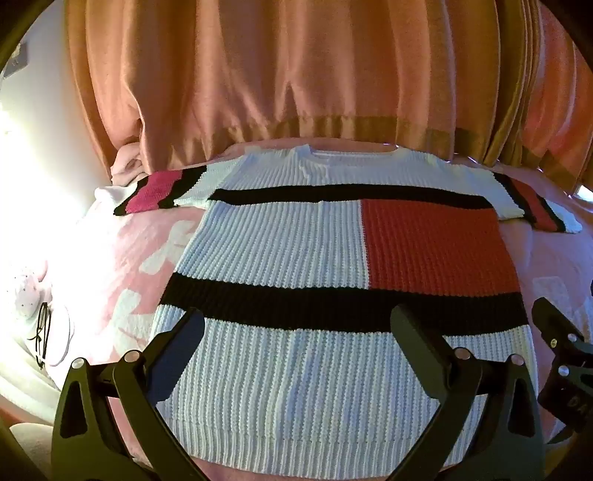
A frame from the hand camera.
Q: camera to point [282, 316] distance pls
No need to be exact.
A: It's 21 cm away.
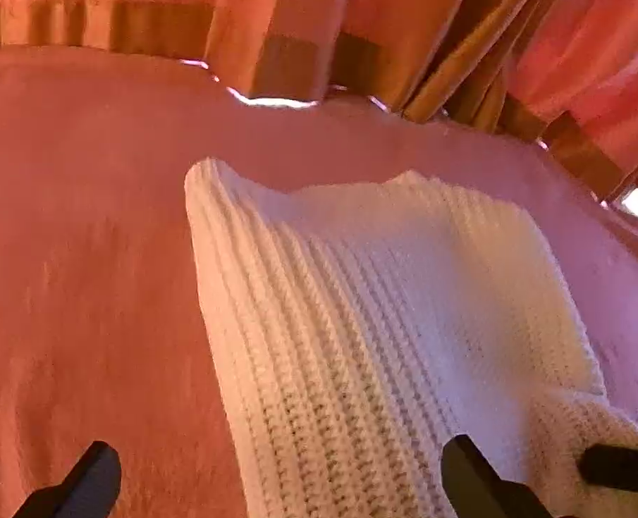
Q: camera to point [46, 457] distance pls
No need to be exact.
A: It's 16 cm away.
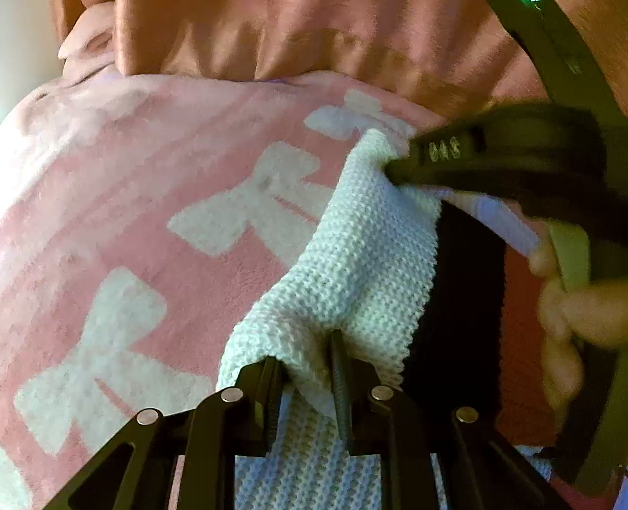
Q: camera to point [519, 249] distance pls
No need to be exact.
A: It's 19 cm away.
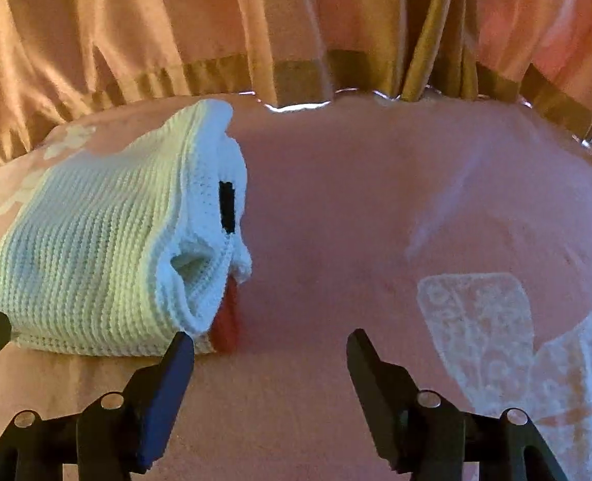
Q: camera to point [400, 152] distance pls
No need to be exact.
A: It's 38 cm away.
